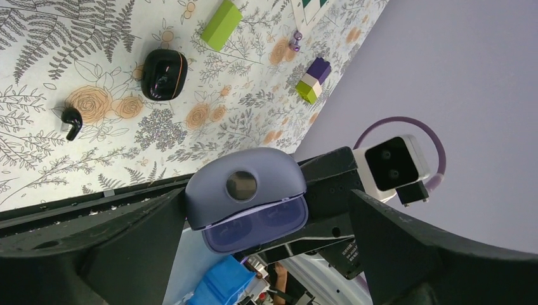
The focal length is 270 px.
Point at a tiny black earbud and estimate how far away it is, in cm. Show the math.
Position in the image: (72, 117)
Edges: (68, 107), (76, 135)
Size in the image = sqrt((76 - 68)^2 + (135 - 107)^2) = 29 px
Physical size ≈ 2.4 cm
Depth = focal length * physical size / size in the image = 270 * 2.4 / 29 = 22.3 cm
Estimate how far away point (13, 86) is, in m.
0.195
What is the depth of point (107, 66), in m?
0.238
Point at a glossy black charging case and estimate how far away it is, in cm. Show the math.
Position in the image: (165, 63)
Edges: (159, 100), (169, 49)
Size in the image = sqrt((169 - 159)^2 + (100 - 49)^2) = 52 px
Physical size ≈ 5.1 cm
Depth = focal length * physical size / size in the image = 270 * 5.1 / 52 = 26.5 cm
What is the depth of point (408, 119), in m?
0.714
